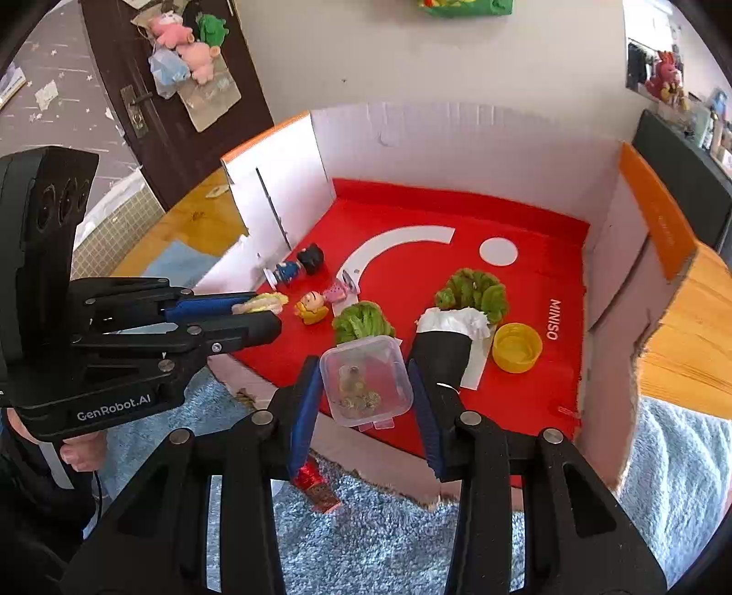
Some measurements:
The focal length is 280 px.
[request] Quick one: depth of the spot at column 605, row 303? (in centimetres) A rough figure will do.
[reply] 14 cm.
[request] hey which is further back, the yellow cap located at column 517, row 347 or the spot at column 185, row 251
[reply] The spot at column 185, row 251.
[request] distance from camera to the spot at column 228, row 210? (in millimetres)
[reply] 377 mm.
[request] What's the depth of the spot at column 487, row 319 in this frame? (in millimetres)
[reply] 155 mm.
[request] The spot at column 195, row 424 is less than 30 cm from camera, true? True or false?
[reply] True.
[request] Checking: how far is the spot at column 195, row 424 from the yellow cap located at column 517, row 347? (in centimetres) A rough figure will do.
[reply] 23 cm.
